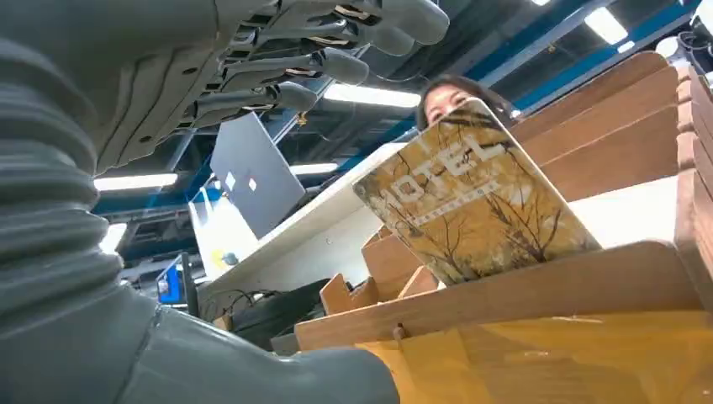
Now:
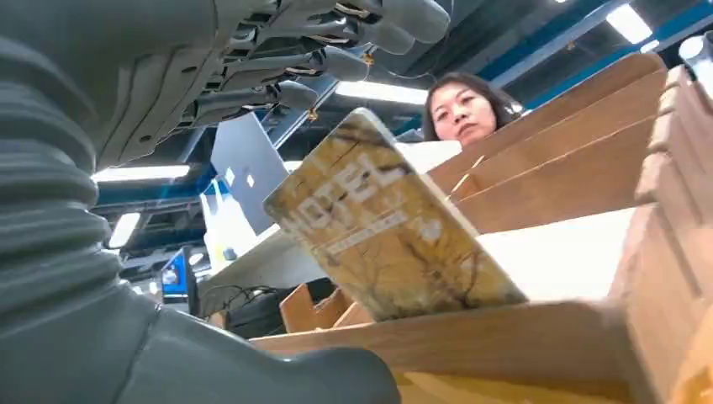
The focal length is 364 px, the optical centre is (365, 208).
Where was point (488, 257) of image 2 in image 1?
[569, 213]
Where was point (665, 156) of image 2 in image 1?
[693, 134]
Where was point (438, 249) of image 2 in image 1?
[524, 211]
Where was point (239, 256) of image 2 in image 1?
[240, 260]
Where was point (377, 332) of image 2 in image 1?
[449, 294]
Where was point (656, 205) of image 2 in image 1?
[695, 170]
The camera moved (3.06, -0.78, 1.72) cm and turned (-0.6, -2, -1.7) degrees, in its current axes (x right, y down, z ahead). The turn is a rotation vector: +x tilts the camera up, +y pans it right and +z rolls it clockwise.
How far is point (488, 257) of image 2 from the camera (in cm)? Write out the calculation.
Same point in image 1: (569, 213)
Lens distortion: small
Without the rotation = (569, 213) rotated by (0.6, 2, 1.7) degrees = (586, 216)
Shift in x = 586 - 488 = 98 px
Pixels from centre = 586 - 365 = 221 px
Depth = (focal length * move right - pixels from centre * move ahead) / shift = (364 * 3.06 - 221 * 1.72) / 98 = (1113.84 - 380.12) / 98 = 733.72 / 98 = 7.5 cm
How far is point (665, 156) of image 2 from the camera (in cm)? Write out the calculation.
Same point in image 1: (693, 134)
Lens distortion: small
Without the rotation = (693, 134) rotated by (0.6, 2, 1.7) degrees = (720, 138)
Shift in x = 720 - 665 = 55 px
Pixels from centre = 720 - 365 = 355 px
Depth = (focal length * move right - pixels from centre * move ahead) / shift = (364 * 3.06 - 355 * 1.72) / 55 = (1113.84 - 610.6) / 55 = 503.24 / 55 = 9.1 cm
